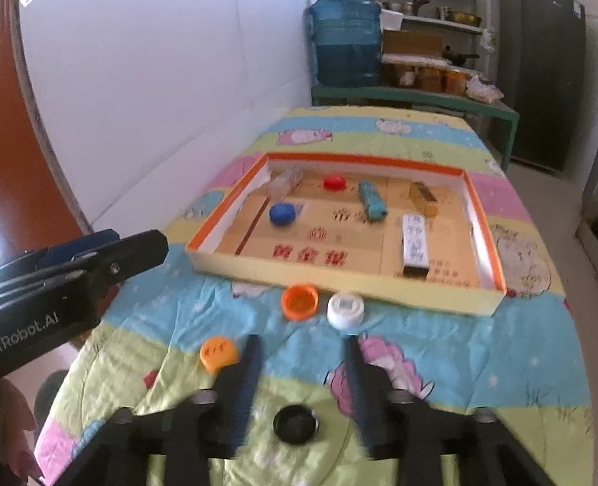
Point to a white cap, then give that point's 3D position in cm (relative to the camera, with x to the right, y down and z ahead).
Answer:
(346, 308), at (3.8, 5.2, 22.1)

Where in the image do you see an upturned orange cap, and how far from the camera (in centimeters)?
[299,301], 24.3 centimeters

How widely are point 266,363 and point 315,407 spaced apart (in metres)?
0.053

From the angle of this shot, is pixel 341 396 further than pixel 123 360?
No

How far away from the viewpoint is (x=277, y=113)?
28.01 inches

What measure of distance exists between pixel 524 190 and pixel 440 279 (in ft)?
5.538

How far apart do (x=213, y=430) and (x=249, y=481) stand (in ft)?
0.403

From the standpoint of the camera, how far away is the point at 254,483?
0.133 meters

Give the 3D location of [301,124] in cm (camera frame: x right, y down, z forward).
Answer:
(0.4, -28.6, 64.1)

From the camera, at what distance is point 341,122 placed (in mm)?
625

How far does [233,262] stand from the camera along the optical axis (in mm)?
256

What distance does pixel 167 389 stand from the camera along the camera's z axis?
0.625 feet

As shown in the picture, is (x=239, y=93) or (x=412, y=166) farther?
(x=239, y=93)

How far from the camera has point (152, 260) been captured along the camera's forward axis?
5.15 inches

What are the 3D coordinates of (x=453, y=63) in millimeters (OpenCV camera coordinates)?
(1125, -1376, 1568)

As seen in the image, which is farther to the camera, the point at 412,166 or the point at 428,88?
the point at 428,88

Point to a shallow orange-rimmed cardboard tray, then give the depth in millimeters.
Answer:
(332, 278), 232 millimeters

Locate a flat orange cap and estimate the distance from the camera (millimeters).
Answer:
(218, 353), 203 millimeters

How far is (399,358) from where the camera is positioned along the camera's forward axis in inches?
7.61

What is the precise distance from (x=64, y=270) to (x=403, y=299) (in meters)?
0.232

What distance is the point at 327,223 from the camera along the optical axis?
1.047ft

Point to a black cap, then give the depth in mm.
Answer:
(295, 422), 158 mm
